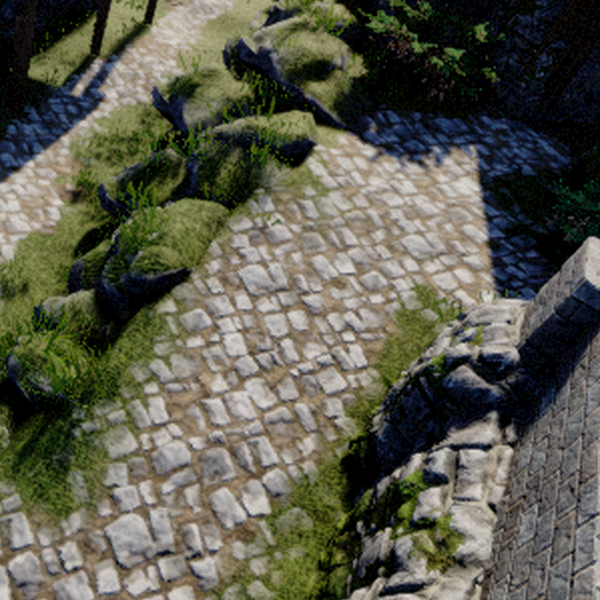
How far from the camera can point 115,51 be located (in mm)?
16606

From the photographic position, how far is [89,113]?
14.1m

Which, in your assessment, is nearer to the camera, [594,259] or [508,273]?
[594,259]

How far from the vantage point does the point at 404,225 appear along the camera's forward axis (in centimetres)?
1064

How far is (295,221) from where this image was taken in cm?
983

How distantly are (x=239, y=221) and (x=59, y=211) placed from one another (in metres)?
3.69

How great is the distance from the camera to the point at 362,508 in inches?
246

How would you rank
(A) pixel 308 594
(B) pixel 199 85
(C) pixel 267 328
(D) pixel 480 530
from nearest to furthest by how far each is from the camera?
1. (D) pixel 480 530
2. (A) pixel 308 594
3. (C) pixel 267 328
4. (B) pixel 199 85

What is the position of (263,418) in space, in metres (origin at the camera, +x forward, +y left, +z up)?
(7.43, 0.45, -1.41)

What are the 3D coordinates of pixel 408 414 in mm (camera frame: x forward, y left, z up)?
(6672, -1038, -1193)

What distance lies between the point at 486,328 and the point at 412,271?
10.7 feet

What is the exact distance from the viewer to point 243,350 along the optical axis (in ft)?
26.2

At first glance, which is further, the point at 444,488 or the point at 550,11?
the point at 550,11

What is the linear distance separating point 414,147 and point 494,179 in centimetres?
148

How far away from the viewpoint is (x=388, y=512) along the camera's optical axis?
568cm

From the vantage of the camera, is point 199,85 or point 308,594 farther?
point 199,85

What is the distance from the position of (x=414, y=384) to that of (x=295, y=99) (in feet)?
24.8

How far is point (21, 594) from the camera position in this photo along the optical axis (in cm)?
527

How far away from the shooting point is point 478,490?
5261mm

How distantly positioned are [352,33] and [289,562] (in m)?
11.7

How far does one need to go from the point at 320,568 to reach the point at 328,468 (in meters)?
1.31

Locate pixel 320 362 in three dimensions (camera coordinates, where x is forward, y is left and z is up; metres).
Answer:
(8.28, -0.20, -0.83)

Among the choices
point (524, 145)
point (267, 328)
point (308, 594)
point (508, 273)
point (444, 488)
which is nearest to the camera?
point (444, 488)
